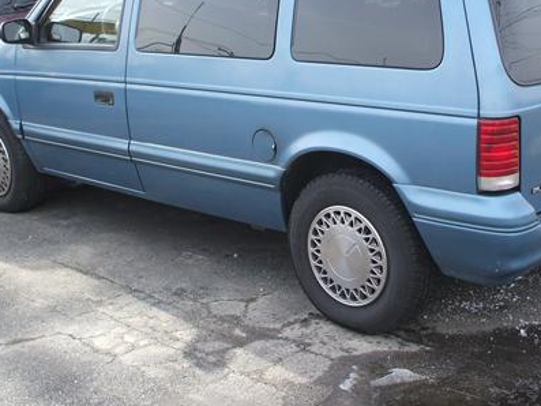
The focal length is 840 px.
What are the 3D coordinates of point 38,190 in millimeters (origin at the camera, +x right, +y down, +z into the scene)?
(-1714, -97, 6311)

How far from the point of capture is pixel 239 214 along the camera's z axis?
4.56 meters

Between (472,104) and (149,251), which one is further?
(149,251)

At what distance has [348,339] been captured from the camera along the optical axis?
4045mm

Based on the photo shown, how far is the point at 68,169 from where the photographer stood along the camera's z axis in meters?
5.67

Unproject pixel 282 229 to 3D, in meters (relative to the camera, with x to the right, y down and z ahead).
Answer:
(0.06, 0.14, 4.38)

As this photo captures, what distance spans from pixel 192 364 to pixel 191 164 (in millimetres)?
1152

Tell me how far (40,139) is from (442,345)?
10.4ft

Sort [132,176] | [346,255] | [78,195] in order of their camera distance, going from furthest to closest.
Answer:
[78,195], [132,176], [346,255]

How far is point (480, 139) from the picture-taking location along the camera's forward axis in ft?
10.8

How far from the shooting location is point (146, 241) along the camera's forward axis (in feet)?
18.6

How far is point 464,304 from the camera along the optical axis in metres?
4.30

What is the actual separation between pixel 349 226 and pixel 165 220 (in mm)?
2420

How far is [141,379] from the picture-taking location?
12.7 ft

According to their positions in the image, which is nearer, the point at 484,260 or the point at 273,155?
the point at 484,260

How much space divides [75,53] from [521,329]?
10.2ft

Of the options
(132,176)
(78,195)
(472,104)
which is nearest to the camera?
(472,104)

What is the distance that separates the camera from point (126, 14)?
4.88 metres

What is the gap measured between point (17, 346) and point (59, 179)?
89.8 inches

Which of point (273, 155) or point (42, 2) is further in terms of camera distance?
point (42, 2)

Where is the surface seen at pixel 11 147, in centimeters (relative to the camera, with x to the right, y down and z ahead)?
(-184, -39, 606)

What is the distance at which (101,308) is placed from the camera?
468 cm

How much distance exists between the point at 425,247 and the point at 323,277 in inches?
23.8
